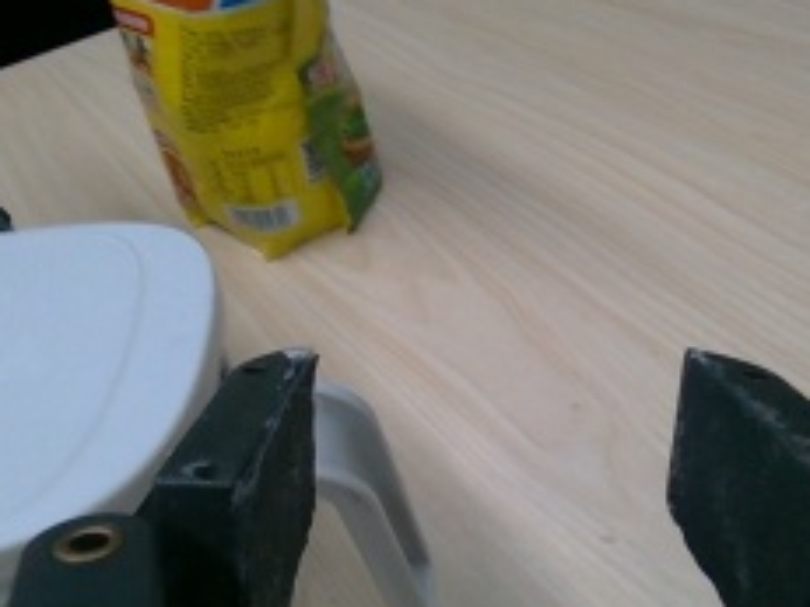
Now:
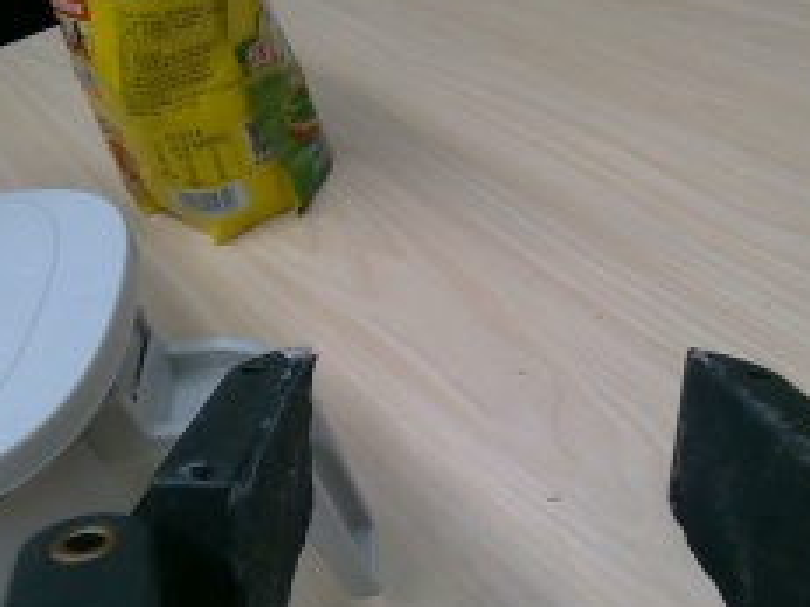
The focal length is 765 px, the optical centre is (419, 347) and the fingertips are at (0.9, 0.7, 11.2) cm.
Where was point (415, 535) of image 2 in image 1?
[469, 571]
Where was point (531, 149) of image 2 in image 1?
[584, 175]
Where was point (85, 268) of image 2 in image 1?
[174, 306]
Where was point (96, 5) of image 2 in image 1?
[161, 21]
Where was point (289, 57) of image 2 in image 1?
[347, 78]
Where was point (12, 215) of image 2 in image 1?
[97, 251]
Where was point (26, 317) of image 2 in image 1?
[116, 360]
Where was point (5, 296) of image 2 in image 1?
[94, 337]
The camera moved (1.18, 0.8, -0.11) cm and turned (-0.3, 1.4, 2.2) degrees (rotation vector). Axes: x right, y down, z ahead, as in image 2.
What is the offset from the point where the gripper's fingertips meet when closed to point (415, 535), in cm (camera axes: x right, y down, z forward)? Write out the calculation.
In image 1: (469, 571)
Lens distortion: small
Corrected for the turn = (469, 571) rotated by (0.3, -1.4, -2.2) degrees = (459, 565)
Shift in x = 459 - 415 = 44 px
Pixels from centre = 459 - 419 = 40 px
Depth = (focal length * move right - pixels from centre * move ahead) / shift = (765 * 1.18 - 40 * (-0.11)) / 44 = (902.7 - (-4.4)) / 44 = 907.1 / 44 = 20.6 cm
Right of the camera = (x - centre x) * depth / focal length = (415 - 419) * 20.6 / 765 = -0.1 cm
Down from the camera = (y - centre y) * depth / focal length = (535 - 347) * 20.6 / 765 = 5.1 cm
From the fingertips = (right, down, depth) - fingertips = (-0.1, 5.1, 20.6) - (0.9, 0.7, 11.2) = (-1.0, 4.4, 9.4) cm
Between the fingers? no
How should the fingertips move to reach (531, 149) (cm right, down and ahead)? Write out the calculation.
In image 1: (584, 175)
Lens distortion: small
Corrected for the turn = (584, 175) rotated by (0.3, -1.4, -2.2) degrees = (558, 166)
Shift in x = 558 - 531 = 27 px
Pixels from centre = 558 - 419 = 139 px
Depth = (focal length * move right - pixels from centre * move ahead) / shift = (765 * 1.18 - 139 * (-0.11)) / 27 = (902.7 - (-15.29)) / 27 = 917.99 / 27 = 34.0 cm
Right of the camera = (x - centre x) * depth / focal length = (531 - 419) * 34.0 / 765 = 5.0 cm
Down from the camera = (y - centre y) * depth / focal length = (149 - 347) * 34.0 / 765 = -8.8 cm
From the fingertips = (right, down, depth) - fingertips = (5.0, -8.8, 34.0) - (0.9, 0.7, 11.2) = (4.1, -9.5, 22.8) cm
Between the fingers? no
